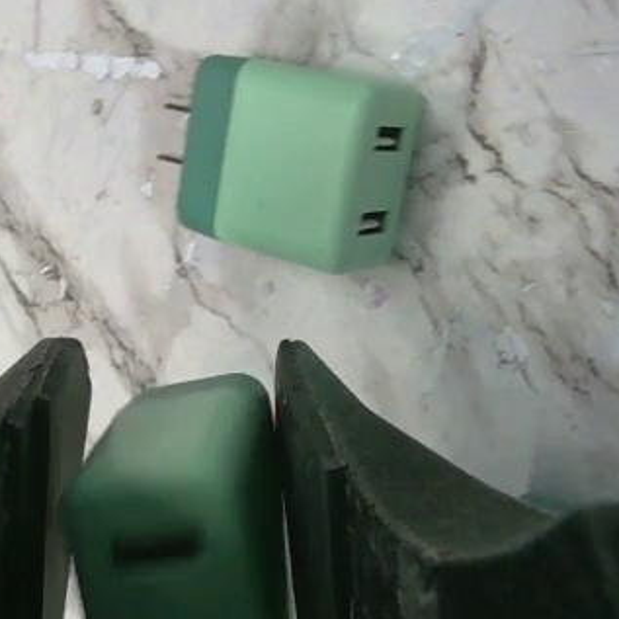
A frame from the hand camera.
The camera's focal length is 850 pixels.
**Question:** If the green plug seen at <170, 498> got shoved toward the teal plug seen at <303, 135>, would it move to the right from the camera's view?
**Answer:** yes

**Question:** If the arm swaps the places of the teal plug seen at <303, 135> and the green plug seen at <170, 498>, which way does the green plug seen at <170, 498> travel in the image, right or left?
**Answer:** right

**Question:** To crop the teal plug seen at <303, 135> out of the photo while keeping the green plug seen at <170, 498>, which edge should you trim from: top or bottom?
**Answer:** top

